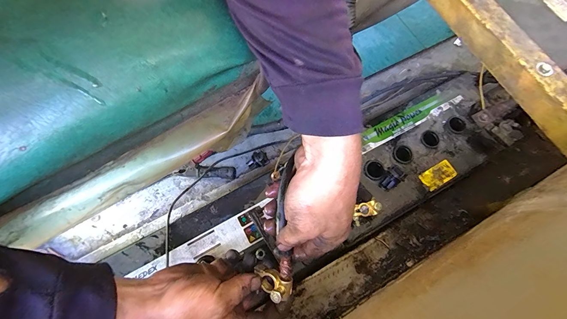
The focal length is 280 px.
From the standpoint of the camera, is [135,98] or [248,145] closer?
[135,98]

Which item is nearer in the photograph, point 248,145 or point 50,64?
point 50,64

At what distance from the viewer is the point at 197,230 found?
43.8cm

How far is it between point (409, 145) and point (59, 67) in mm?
487

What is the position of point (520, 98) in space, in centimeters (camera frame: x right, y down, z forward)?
(30.3, -7.8, 35.8)

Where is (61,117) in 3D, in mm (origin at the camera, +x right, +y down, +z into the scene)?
(-161, -30, 203)

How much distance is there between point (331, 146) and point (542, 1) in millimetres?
410

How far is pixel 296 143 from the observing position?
0.56m

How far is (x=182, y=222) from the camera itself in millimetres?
440

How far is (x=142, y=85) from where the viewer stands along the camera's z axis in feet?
0.71

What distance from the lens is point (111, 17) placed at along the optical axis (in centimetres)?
21.0

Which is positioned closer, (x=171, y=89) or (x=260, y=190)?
(x=171, y=89)

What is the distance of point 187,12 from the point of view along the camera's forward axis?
22.7cm

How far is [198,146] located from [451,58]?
63.5 cm

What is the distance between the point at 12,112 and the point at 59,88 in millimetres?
34

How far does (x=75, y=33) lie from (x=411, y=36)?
0.67 m

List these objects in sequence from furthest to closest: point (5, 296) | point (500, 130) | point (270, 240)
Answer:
point (500, 130) > point (270, 240) > point (5, 296)

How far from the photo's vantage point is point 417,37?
65.1 centimetres

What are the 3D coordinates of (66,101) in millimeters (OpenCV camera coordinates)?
(-157, -42, 202)

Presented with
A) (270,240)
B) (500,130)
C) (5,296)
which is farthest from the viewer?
(500,130)

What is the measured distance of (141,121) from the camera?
23.4 cm

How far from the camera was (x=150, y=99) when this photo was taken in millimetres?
225

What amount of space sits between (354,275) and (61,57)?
48.6cm
